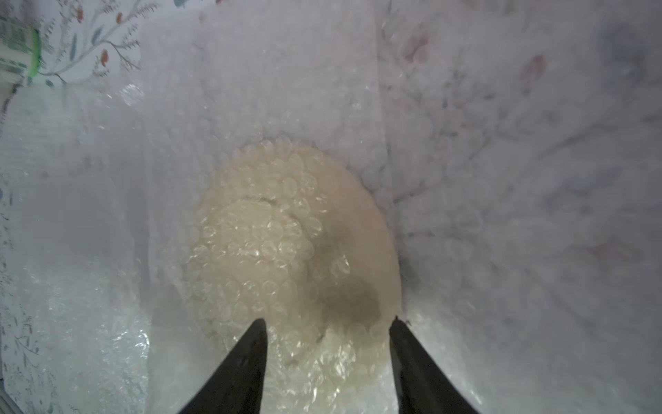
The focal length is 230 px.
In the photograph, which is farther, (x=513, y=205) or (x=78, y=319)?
(x=78, y=319)

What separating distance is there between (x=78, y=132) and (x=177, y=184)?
194 mm

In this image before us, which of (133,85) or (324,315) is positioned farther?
(133,85)

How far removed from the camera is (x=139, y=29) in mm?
209

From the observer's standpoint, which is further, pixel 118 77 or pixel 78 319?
pixel 78 319

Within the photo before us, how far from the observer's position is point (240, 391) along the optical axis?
70mm

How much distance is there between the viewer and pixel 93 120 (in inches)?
9.91

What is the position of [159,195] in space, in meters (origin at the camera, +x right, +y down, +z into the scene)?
(-0.147, -0.007, 0.202)

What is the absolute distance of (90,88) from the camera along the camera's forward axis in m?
0.253

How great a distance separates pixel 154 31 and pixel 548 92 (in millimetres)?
279

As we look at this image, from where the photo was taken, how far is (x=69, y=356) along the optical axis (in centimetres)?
30.4

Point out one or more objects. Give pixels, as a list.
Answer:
- cream plate (294, 251)

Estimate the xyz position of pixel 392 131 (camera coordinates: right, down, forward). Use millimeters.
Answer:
(32, -34, 117)

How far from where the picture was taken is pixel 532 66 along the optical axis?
92 millimetres

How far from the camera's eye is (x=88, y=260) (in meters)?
0.268

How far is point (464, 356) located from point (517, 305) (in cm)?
3.2

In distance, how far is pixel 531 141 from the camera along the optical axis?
9.3 centimetres

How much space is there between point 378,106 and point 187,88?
0.511 ft
